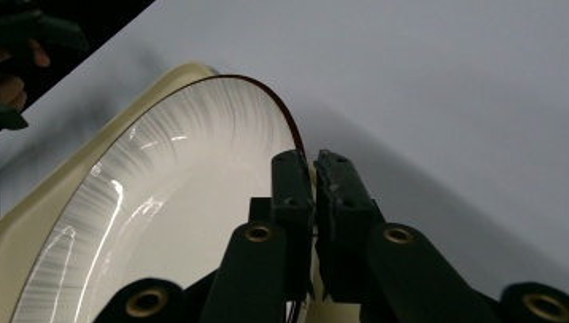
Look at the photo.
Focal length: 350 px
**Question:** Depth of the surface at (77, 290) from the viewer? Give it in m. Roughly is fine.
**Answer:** Around 0.19 metres.

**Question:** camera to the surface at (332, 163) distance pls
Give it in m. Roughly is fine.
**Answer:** About 0.10 metres.

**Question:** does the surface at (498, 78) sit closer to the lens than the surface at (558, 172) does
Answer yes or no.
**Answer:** No.

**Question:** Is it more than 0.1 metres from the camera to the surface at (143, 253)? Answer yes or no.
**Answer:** Yes.

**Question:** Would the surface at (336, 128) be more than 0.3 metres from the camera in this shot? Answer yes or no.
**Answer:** No.

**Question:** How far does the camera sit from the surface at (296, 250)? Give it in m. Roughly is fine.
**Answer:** 0.08 metres or so.

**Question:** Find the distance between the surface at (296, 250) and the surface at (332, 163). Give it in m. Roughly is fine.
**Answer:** roughly 0.03 metres

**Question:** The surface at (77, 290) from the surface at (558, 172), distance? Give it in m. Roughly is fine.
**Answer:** ~0.25 metres

